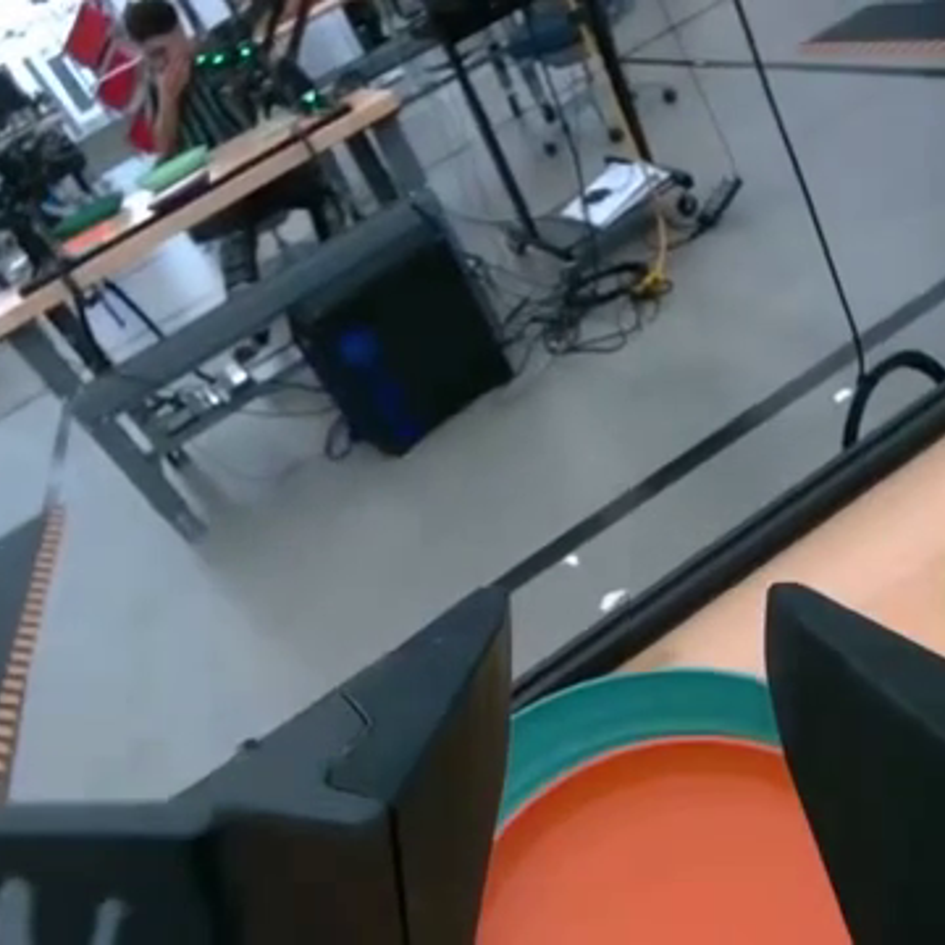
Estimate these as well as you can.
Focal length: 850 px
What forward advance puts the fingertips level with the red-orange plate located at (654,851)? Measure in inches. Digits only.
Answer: 7.0
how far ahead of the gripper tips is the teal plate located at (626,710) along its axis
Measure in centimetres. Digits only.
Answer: 23.9
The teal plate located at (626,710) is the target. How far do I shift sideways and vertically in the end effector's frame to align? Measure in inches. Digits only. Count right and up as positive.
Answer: 0.9, -7.1
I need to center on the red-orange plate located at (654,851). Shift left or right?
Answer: right
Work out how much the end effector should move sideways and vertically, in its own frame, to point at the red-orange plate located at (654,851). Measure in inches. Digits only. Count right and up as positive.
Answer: 1.2, -8.1
